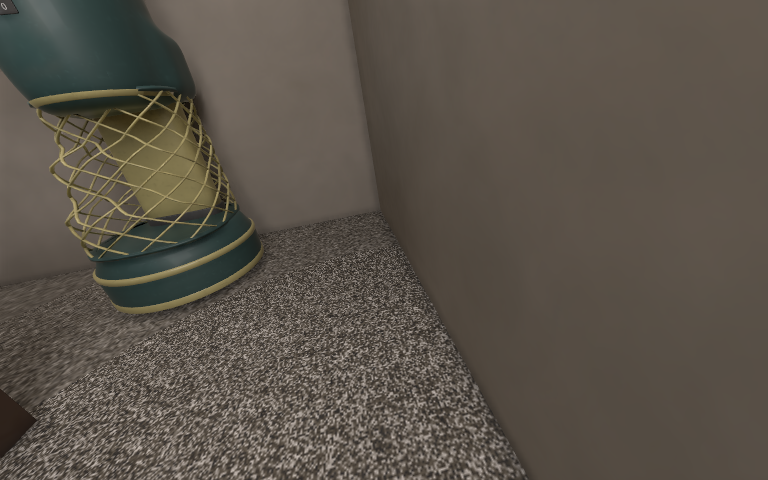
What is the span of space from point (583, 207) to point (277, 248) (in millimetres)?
1284

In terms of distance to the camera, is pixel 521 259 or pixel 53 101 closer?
pixel 521 259

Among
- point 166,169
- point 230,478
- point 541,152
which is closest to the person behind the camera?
point 541,152

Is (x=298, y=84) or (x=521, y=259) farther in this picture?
(x=298, y=84)

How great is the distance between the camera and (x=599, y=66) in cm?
18.3

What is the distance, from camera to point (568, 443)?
0.303 meters

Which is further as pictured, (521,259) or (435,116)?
(435,116)

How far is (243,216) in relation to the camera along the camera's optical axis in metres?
1.190

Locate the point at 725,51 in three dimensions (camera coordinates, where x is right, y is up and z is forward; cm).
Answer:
(15.7, 8.7, 12.6)

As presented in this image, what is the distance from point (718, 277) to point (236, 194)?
1585mm

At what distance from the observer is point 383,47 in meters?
0.737

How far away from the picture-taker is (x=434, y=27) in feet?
1.352

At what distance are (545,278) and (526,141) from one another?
14.0 centimetres

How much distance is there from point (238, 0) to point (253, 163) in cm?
64.1

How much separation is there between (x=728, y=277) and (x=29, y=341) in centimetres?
161.3

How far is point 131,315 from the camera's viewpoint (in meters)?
0.975

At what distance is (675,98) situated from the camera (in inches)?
5.79

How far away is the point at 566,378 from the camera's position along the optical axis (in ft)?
0.928

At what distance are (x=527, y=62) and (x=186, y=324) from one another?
108.7 centimetres

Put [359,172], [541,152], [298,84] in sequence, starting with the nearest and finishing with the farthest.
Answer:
[541,152] < [298,84] < [359,172]

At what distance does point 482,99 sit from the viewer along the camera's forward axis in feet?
1.073

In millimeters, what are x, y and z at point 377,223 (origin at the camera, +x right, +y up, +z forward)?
(-34, 85, 1413)

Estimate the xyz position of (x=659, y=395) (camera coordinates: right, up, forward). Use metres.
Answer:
(0.191, -0.108, 0.190)
